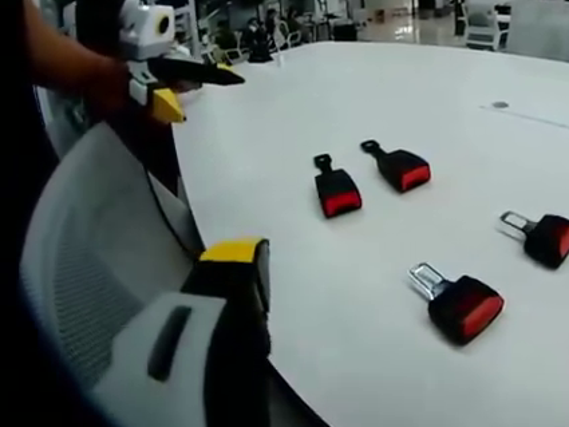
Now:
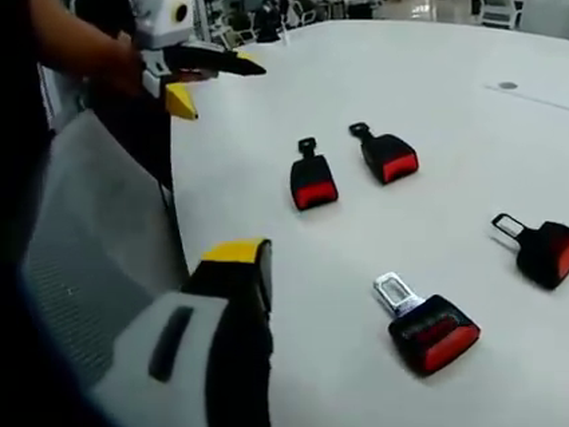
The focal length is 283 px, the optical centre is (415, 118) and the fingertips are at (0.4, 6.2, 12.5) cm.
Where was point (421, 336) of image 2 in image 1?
[456, 308]
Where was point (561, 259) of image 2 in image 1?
[561, 243]
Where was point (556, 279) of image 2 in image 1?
[558, 259]
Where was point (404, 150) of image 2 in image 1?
[419, 163]
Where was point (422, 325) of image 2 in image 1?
[456, 300]
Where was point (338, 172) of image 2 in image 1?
[359, 183]
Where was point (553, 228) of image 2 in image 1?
[552, 219]
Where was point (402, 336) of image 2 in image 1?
[439, 311]
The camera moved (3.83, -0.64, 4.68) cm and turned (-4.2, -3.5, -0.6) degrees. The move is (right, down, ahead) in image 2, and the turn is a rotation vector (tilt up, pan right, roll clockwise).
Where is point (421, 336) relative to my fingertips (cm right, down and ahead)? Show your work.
In image 1: (456, 308)
Lens distortion: too large to triangulate
Estimated depth ~ 14.1 cm
Right of the camera ~ 0.3 cm
Down from the camera ~ 13.9 cm
Offset = (right, down, depth) - fingertips = (0.3, 13.9, 14.1) - (0.4, 6.2, 12.5) = (-0.1, 7.7, 1.6) cm
Would the fingertips close on that exact spot? no
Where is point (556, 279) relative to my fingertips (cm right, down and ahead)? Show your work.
In image 1: (558, 259)
Lens distortion: too large to triangulate
Estimated depth ~ 17.3 cm
Right of the camera ~ 10.8 cm
Down from the camera ~ 12.4 cm
Offset = (right, down, depth) - fingertips = (10.8, 12.4, 17.3) - (0.4, 6.2, 12.5) = (10.4, 6.2, 4.8) cm
Would the fingertips close on that exact spot? no
